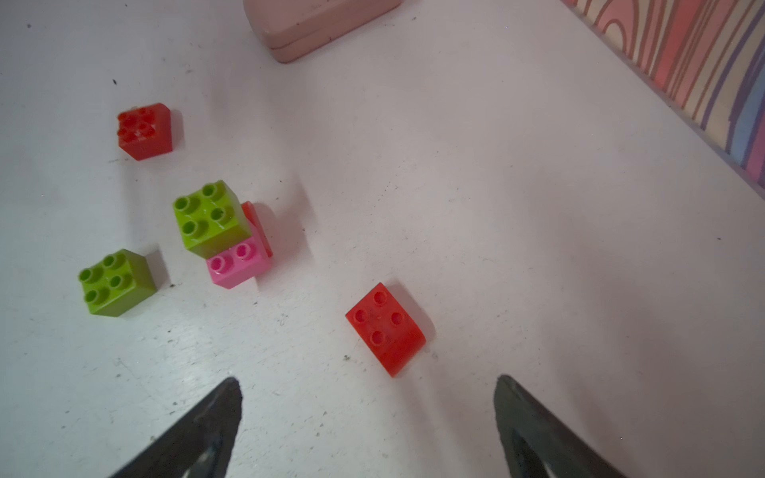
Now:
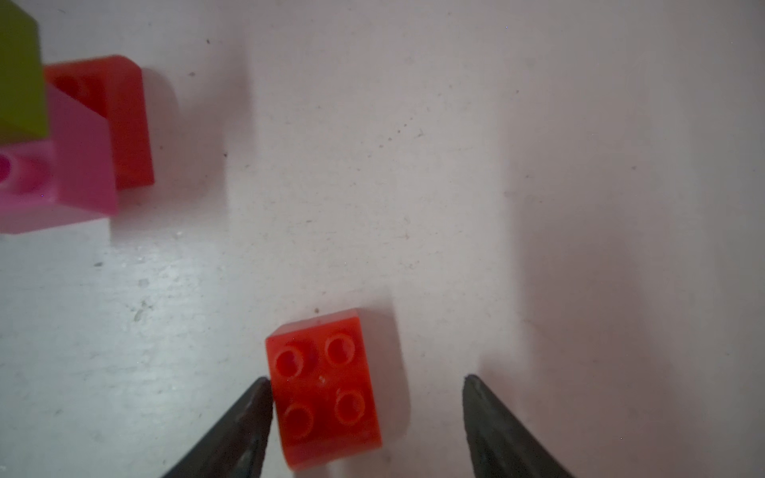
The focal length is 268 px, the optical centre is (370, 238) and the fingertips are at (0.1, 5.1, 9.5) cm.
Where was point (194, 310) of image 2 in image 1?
[309, 310]
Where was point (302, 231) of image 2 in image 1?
[352, 253]
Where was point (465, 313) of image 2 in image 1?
[450, 266]
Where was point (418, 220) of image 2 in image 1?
[409, 228]
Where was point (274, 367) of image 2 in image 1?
[354, 320]
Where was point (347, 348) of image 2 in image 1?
[383, 295]
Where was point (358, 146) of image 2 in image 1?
[367, 203]
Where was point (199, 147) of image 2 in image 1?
[289, 230]
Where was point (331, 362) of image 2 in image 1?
[378, 304]
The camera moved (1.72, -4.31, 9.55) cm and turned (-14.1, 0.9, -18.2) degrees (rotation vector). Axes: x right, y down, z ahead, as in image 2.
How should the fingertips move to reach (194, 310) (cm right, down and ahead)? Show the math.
Same point in image 1: (309, 310)
Lens distortion: small
Without the rotation = (309, 310) rotated by (14.1, -0.9, 18.2) degrees = (297, 221)
Disparity in x = 297 - 194 = 103 px
Pixels from centre = 297 - 370 = -73 px
Depth = (focal length * move right - pixels from centre * move ahead) / disparity = (268 * 1.72 - (-73) * 9.55) / 103 = (460.96 - (-697.15)) / 103 = 1158.11 / 103 = 11.2 cm
Right of the camera ~ -7.3 cm
Down from the camera ~ 2.8 cm
Offset = (right, down, depth) - fingertips = (-7.3, 2.8, 11.2) - (0.1, 5.1, 9.5) = (-7.4, -2.3, 1.7) cm
Between the fingers? no
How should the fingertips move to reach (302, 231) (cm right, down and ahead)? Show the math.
Same point in image 1: (352, 253)
Lens distortion: small
Without the rotation = (352, 253) rotated by (14.1, -0.9, 18.2) degrees = (354, 180)
Disparity in x = 354 - 302 = 52 px
Pixels from centre = 354 - 370 = -16 px
Depth = (focal length * move right - pixels from centre * move ahead) / disparity = (268 * 1.72 - (-16) * 9.55) / 52 = (460.96 - (-152.8)) / 52 = 613.76 / 52 = 11.8 cm
Right of the camera = (x - centre x) * depth / focal length = (302 - 370) * 11.8 / 268 = -3.0 cm
Down from the camera = (y - centre y) * depth / focal length = (231 - 238) * 11.8 / 268 = -0.3 cm
Offset = (right, down, depth) - fingertips = (-3.0, -0.3, 11.8) - (0.1, 5.1, 9.5) = (-3.1, -5.4, 2.3) cm
Between the fingers? no
